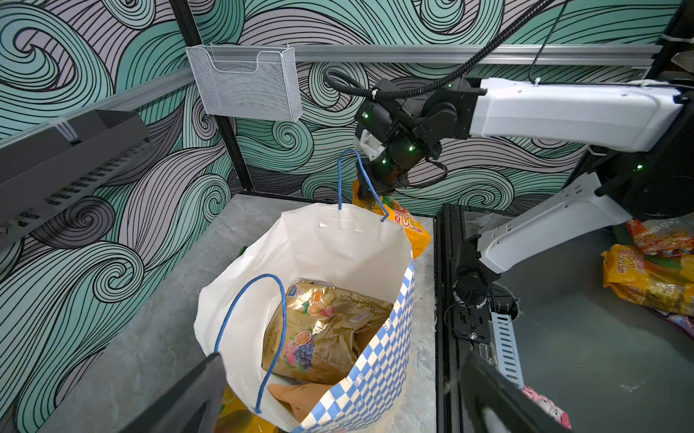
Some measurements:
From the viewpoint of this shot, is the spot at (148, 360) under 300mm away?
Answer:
No
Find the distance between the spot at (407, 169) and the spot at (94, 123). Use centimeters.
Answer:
They're about 59.8cm apart.
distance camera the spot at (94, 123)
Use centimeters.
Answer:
The depth is 46.8cm.
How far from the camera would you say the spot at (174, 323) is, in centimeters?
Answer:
Somewhere near 57.8cm.
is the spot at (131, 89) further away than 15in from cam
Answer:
Yes
